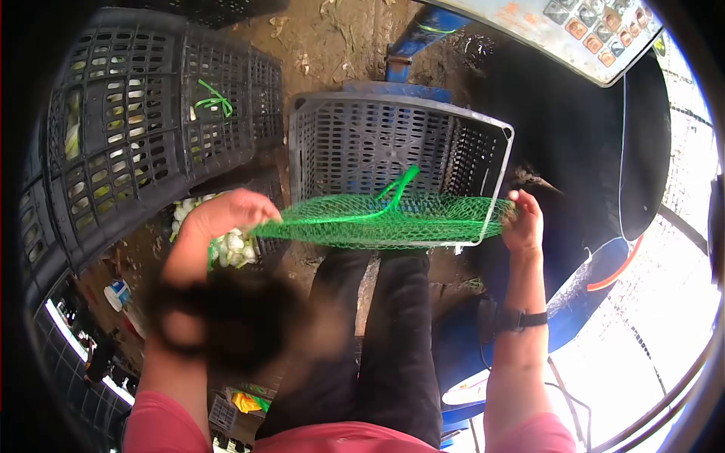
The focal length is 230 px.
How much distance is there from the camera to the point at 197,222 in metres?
0.26

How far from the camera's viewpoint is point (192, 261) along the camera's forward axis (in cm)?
25.9

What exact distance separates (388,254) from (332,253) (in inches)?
7.75

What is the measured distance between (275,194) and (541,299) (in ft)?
2.55

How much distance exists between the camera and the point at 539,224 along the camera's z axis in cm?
32.4

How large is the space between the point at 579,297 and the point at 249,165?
4.593 feet

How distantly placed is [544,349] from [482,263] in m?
0.74

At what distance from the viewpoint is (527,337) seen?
0.866ft

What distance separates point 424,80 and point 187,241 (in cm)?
71.8

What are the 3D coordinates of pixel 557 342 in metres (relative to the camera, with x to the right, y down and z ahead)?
(0.959, 0.567, 0.827)

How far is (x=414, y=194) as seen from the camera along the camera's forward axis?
0.66 m

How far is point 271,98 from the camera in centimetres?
53.9

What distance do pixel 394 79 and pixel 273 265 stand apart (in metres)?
0.65

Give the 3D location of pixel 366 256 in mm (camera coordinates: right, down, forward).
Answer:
(-25, 81, 823)

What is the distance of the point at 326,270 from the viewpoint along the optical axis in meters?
0.72

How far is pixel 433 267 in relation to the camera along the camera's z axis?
0.96 meters

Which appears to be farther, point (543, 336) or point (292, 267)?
point (292, 267)

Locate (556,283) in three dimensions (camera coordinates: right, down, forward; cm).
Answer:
(44.7, 12.2, 42.8)

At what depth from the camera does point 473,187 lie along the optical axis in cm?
54.9
